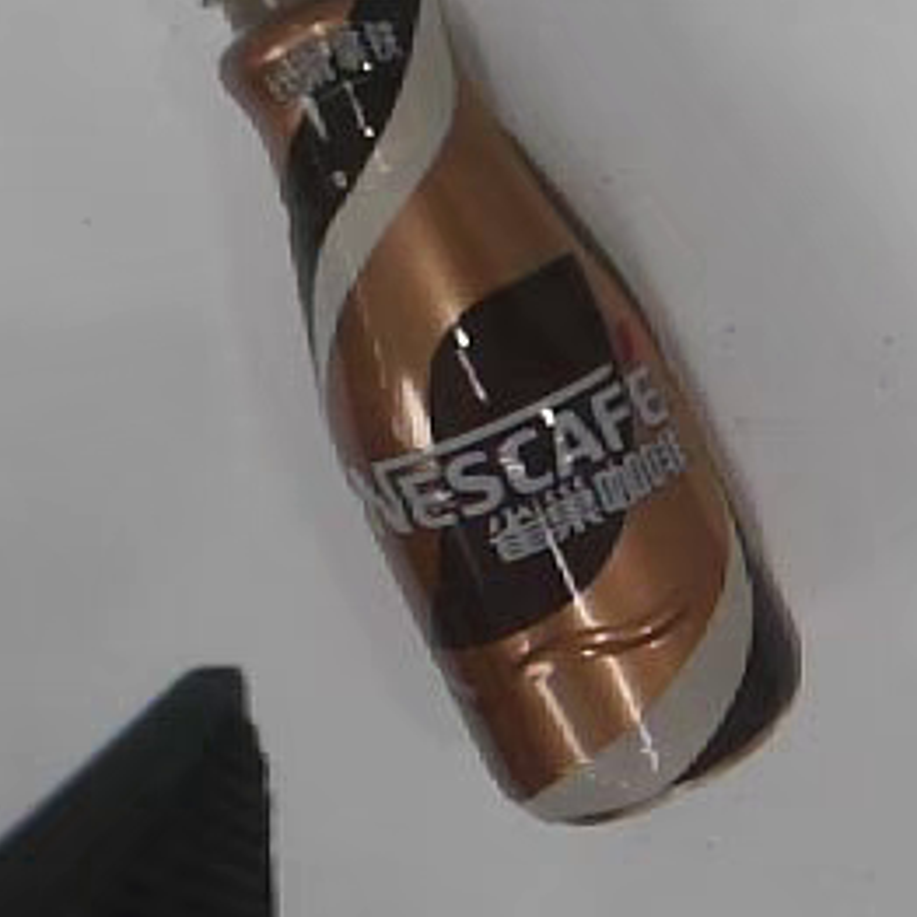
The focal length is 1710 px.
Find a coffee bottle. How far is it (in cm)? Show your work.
Position in the image: (530, 460)
Edge pixels: (319, 381), (595, 246)
Apparent size = √((595 − 319)² + (381 − 246)²) = 307 px
True size ≈ 4.9 cm
Distance = focal length × true size / apparent size = 1710 × 4.9 / 307 = 27.3 cm
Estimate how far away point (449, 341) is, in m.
0.262
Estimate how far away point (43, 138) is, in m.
0.303
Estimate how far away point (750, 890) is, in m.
0.335
